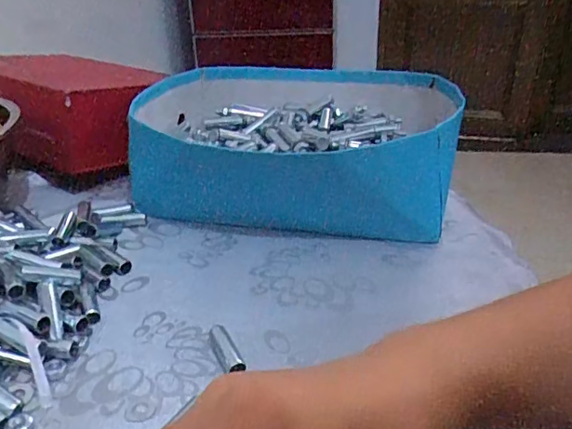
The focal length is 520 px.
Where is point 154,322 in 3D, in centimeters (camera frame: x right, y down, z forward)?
(-8.9, 7.4, 35.6)

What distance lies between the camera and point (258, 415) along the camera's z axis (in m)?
0.151

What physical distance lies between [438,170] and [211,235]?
200mm

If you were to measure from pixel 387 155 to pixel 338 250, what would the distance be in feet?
0.283

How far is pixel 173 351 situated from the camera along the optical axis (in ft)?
1.091

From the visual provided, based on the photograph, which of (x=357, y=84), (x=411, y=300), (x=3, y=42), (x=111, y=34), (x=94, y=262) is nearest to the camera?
(x=411, y=300)

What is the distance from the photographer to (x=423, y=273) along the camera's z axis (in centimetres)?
40.3

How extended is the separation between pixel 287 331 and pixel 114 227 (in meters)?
0.202

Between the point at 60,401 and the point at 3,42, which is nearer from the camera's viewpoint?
the point at 60,401

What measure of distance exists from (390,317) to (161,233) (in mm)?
219

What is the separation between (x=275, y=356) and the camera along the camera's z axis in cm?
32.2

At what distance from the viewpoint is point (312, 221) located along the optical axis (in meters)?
0.453

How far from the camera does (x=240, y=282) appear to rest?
1.294ft

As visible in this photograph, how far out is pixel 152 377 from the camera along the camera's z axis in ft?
1.025

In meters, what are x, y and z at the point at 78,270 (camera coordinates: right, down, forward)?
(-0.155, 0.042, 0.389)

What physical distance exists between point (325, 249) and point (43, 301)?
21.4 cm

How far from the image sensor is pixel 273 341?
0.336 m

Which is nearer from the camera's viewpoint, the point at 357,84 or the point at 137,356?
the point at 137,356

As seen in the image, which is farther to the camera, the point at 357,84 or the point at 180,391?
the point at 357,84

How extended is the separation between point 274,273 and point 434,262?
12.7cm

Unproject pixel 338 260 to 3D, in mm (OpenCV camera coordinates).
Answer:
(42, 36, 418)

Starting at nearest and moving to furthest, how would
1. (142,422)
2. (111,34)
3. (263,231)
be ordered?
(142,422) < (263,231) < (111,34)

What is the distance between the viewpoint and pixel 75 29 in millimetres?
1260
